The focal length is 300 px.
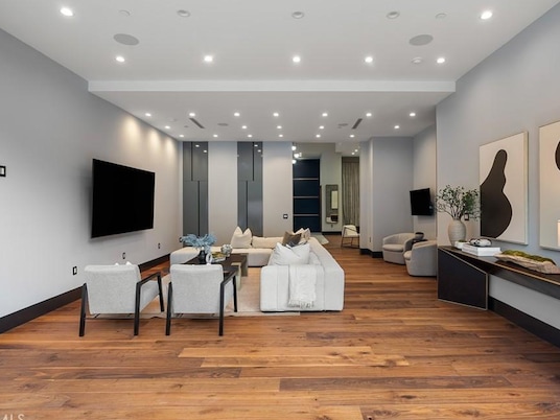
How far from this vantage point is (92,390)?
2488 mm

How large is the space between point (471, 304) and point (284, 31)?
4.31 m

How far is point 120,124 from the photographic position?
5994mm

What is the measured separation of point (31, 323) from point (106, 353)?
5.17 ft

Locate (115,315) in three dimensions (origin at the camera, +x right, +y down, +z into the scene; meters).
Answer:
(-2.13, 1.37, 4.14)

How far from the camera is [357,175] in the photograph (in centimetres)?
1350

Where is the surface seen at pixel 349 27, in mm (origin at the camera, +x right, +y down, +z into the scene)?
(793, -2064, 3345)

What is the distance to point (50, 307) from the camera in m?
4.33

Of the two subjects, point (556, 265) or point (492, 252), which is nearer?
point (556, 265)

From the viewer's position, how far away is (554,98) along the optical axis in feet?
9.43

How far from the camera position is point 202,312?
3.56 m

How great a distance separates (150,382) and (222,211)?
22.1 ft

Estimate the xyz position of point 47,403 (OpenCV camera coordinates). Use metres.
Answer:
(-1.68, 1.41, 2.34)

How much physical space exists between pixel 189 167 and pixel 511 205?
789 cm

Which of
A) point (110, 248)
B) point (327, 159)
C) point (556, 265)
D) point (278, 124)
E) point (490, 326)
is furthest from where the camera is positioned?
point (327, 159)

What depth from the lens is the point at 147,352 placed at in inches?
121

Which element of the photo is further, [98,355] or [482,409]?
[98,355]

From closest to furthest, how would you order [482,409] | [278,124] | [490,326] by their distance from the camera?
[482,409] < [490,326] < [278,124]

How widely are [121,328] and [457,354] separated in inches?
144

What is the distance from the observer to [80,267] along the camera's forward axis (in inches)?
194

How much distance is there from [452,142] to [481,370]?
3591 mm

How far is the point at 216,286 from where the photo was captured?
11.5 ft
